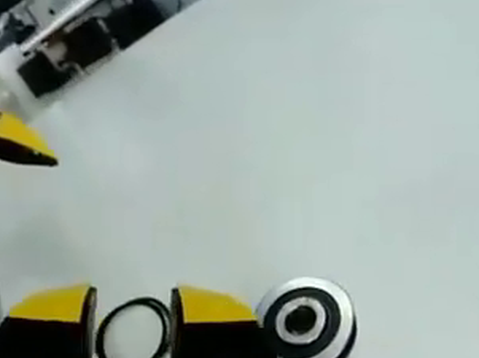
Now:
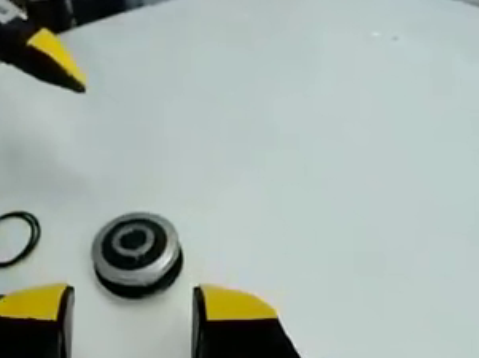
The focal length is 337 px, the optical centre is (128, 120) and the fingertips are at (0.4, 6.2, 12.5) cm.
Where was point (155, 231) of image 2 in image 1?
[324, 304]
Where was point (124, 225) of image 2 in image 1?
[286, 301]
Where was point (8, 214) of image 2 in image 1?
[128, 302]
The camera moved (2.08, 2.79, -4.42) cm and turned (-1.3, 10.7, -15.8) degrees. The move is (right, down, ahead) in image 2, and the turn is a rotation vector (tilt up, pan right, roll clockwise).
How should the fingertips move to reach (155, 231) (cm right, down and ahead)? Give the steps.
Match in image 1: (324, 304)
Lens distortion: too large to triangulate
Depth ≈ 15.5 cm
Right of the camera ≈ 1.3 cm
Down from the camera ≈ 5.3 cm
From the fingertips = (right, down, depth) - fingertips = (1.3, 5.3, 15.5) - (0.4, 6.2, 12.5) = (0.9, -0.9, 3.0) cm
Would closing now pinch that exact spot? no
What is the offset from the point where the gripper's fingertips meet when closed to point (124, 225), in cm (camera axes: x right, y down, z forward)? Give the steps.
Match in image 1: (286, 301)
Lens distortion: too large to triangulate
Depth ≈ 16.2 cm
Right of the camera ≈ -0.2 cm
Down from the camera ≈ 5.2 cm
From the fingertips = (right, down, depth) - fingertips = (-0.2, 5.2, 16.2) - (0.4, 6.2, 12.5) = (-0.6, -1.0, 3.7) cm
Would closing now pinch that exact spot? no
